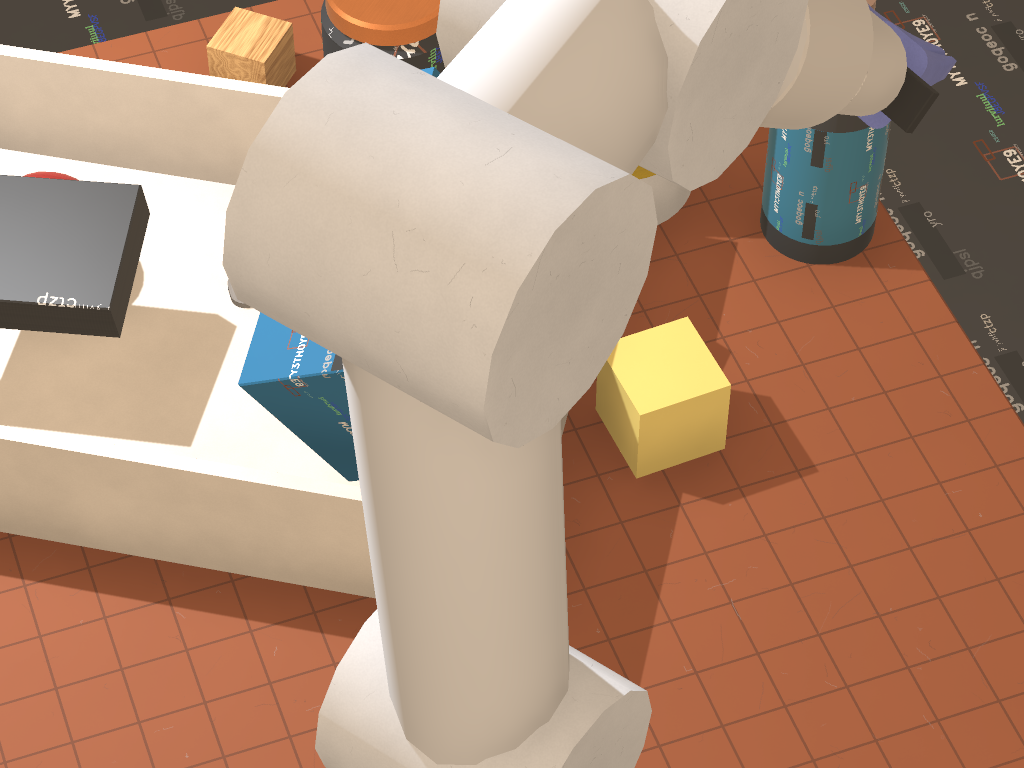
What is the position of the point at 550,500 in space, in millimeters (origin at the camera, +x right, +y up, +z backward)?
(13, -39, -874)

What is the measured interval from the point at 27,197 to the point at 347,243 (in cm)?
58.9

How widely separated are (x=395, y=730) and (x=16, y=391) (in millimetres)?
430

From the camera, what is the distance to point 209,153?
142.6 centimetres

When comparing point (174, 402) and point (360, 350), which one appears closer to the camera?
point (360, 350)

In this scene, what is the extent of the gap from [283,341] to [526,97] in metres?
0.422

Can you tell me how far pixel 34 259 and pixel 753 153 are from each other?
0.412 m

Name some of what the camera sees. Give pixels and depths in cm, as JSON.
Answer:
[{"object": "cube", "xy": [663, 398], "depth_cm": 128.0}]

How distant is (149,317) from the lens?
1.377 meters

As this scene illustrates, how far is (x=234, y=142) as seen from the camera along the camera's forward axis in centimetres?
141.5

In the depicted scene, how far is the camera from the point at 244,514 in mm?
1234

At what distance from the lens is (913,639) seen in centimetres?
124.7

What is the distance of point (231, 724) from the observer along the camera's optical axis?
3.989 feet

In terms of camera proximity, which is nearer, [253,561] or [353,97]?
[353,97]

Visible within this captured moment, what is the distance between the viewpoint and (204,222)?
4.665 feet

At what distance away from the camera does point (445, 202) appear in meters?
0.748

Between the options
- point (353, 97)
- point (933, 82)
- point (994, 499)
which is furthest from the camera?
point (994, 499)

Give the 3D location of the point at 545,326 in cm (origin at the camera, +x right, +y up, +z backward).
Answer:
(1.0, 1.7, -76.2)
